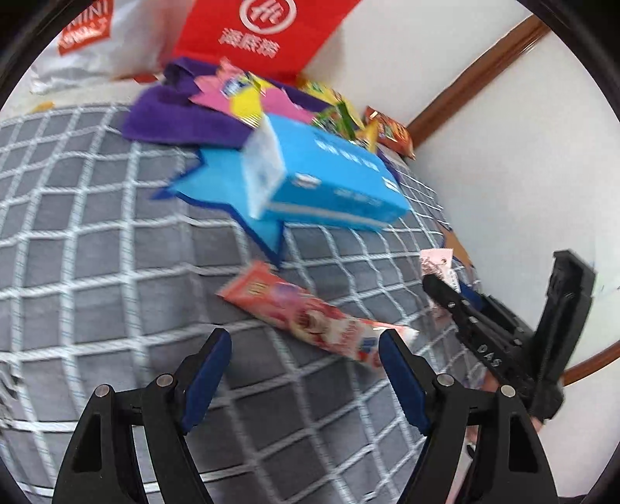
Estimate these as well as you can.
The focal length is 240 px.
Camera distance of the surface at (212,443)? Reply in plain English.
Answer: The surface at (212,443) is at a depth of 8.9 cm.
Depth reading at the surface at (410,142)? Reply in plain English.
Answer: The camera's distance to the surface at (410,142) comes out to 58.7 cm.
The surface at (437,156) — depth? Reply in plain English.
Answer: The surface at (437,156) lies at roughly 59.7 cm from the camera.
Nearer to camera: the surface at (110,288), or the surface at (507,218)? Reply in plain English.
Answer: Of the two, the surface at (110,288) and the surface at (507,218), the one nearest the camera is the surface at (110,288).
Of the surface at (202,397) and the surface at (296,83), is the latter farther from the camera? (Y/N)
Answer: Y.
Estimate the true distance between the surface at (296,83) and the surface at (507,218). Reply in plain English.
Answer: The surface at (296,83) and the surface at (507,218) sit about 59.9 cm from each other.
